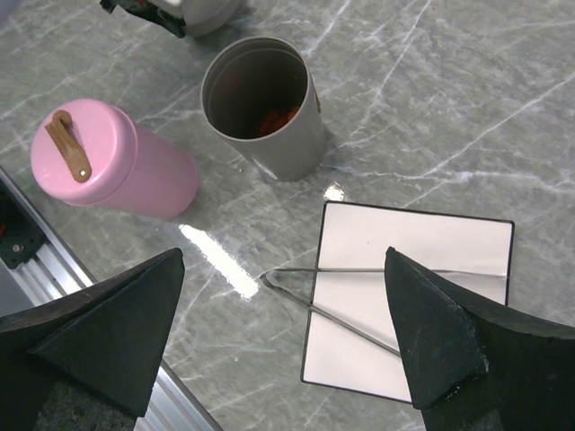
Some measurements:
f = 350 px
Q: Quick one: lateral offset from the jaws to the pink canister at column 109, row 161?
A: Left 17.1 centimetres.
Q: If I wanted my jaws lined up with the white plate at column 413, row 242, how far would I slide sideways?
A: Right 14.4 centimetres.
Q: Do you need to move left to be aligned with the open grey cylinder at column 262, row 109?
A: Yes.
